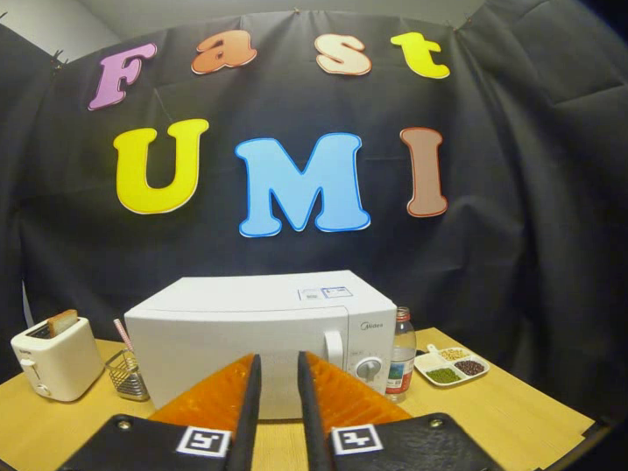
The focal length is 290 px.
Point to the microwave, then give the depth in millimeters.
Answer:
(257,326), 354 millimeters

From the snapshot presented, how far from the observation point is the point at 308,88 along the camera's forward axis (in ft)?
2.46

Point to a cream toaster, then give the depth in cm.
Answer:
(57, 357), 32.0 cm

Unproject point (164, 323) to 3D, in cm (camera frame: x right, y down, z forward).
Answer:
(-20.5, 14.1, 34.1)

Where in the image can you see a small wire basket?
(128,375)

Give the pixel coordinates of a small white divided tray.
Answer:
(450, 366)

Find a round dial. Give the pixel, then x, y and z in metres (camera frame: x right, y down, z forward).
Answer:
[369,368], at (0.085, 0.219, 0.371)

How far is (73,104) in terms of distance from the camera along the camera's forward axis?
26.31 inches

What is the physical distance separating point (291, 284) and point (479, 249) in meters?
0.57

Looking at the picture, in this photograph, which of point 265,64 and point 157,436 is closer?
point 157,436

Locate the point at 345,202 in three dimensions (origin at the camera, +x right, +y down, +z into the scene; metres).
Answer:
(0.084, -0.099, 0.752)

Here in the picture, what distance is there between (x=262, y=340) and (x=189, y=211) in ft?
1.69

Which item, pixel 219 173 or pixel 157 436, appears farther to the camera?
pixel 219 173

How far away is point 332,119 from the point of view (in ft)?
2.48

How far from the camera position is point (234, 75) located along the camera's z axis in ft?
2.42

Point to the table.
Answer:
(502, 423)

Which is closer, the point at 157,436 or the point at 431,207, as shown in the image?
the point at 157,436

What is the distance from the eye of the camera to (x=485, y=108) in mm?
741

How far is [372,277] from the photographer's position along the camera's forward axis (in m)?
0.76

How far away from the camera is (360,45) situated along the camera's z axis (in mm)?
764

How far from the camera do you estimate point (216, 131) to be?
28.92 inches

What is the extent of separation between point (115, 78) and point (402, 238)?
3.814ft

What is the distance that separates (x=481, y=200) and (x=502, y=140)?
25.3cm
